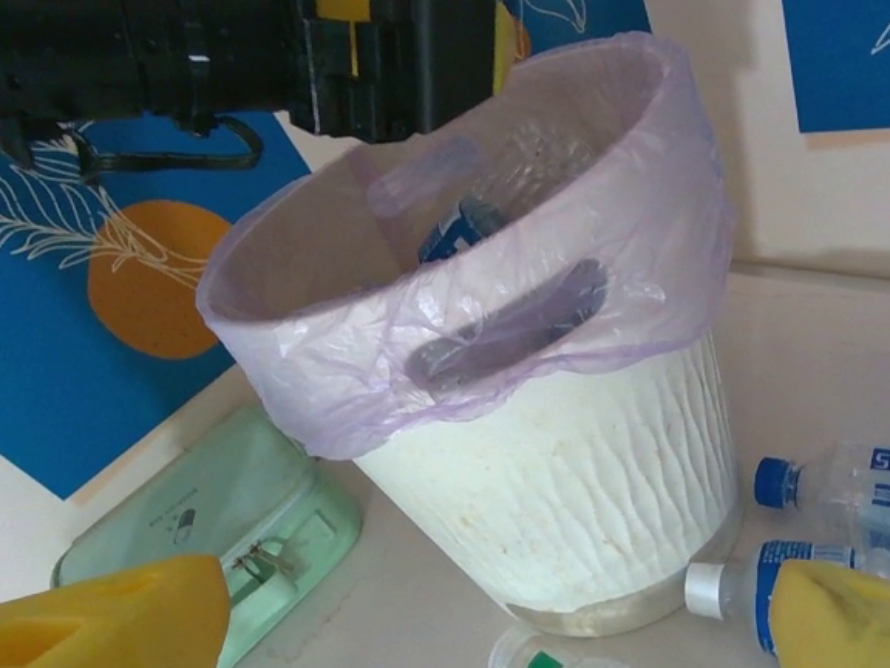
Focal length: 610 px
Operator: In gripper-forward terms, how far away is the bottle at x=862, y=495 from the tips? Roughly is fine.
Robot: 20 cm
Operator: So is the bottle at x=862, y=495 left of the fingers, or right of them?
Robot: right
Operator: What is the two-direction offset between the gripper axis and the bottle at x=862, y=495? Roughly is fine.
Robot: right by 21 cm and down by 14 cm
